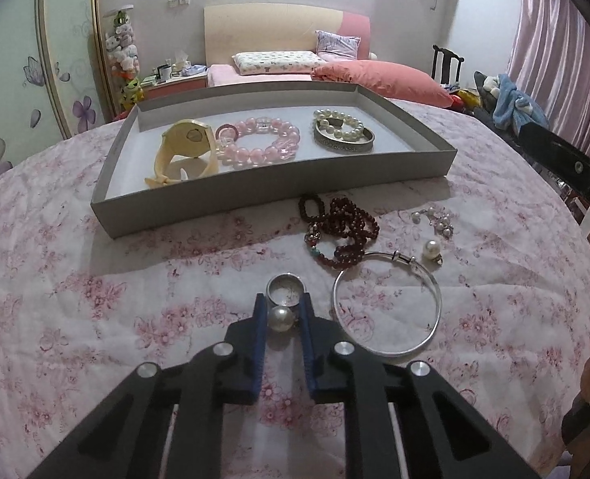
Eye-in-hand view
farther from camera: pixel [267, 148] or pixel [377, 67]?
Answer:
pixel [377, 67]
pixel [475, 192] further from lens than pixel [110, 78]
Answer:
nope
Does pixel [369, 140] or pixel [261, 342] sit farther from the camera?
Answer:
pixel [369, 140]
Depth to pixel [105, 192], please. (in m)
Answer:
0.142 meters
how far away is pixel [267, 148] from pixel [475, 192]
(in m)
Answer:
0.231 meters
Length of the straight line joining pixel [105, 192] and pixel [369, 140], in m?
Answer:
0.246 meters
